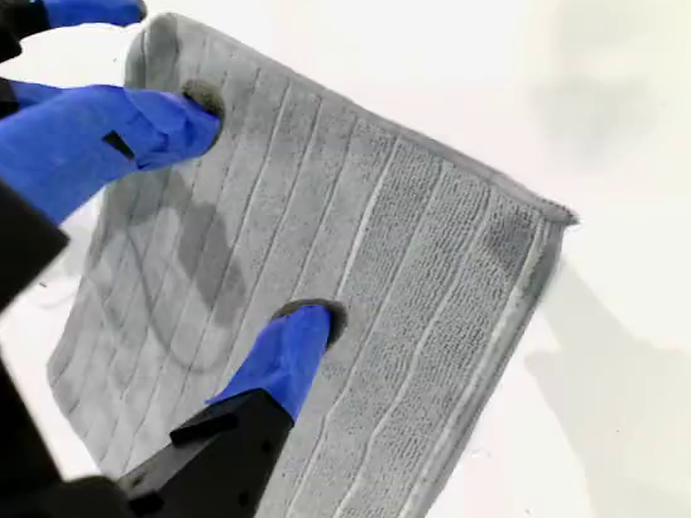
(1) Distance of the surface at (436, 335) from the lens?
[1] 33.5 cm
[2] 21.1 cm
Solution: [2]
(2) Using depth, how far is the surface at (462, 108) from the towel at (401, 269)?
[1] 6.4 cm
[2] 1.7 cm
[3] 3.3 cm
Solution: [1]
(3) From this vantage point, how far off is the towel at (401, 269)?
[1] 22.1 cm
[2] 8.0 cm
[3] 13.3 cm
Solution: [1]
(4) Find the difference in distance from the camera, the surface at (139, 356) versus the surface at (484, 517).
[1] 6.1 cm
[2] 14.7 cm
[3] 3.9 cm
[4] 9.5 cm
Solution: [2]
